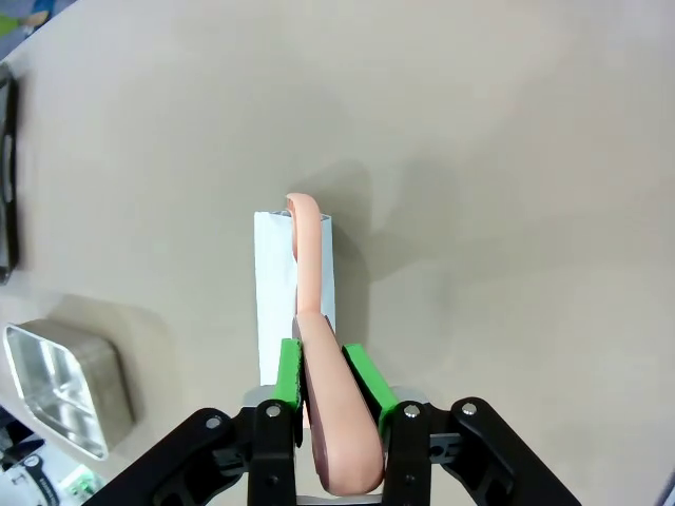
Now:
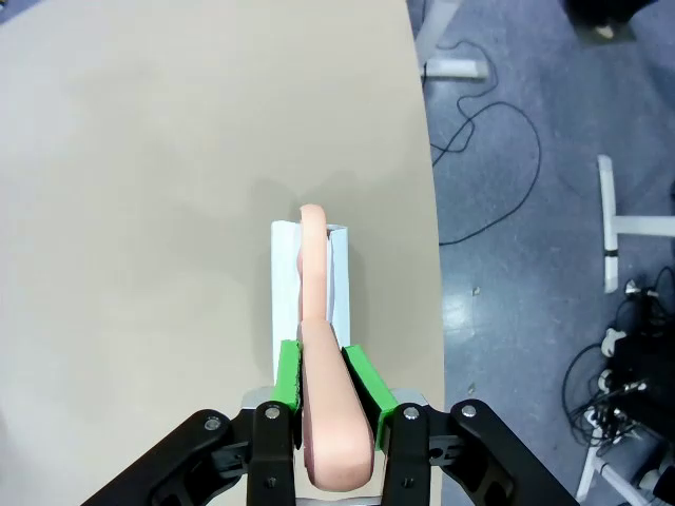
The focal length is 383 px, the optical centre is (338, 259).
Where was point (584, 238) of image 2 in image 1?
out of view
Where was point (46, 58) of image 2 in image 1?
out of view
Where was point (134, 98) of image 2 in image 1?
[436, 42]
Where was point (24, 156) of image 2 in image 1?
[247, 91]
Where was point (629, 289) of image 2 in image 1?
out of view
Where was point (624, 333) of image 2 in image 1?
out of view
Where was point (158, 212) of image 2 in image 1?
[471, 193]
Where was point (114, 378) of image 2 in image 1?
hidden
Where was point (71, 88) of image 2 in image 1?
[327, 12]
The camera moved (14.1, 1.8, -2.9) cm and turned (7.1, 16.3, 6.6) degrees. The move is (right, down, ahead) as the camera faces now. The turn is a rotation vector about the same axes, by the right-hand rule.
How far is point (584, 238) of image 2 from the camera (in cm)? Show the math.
Match in image 1: out of view, so can't triangulate
Estimated depth ≈ 104.2 cm
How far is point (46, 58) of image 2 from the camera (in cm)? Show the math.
Match in image 1: out of view, so can't triangulate
Estimated depth ≈ 24.0 cm
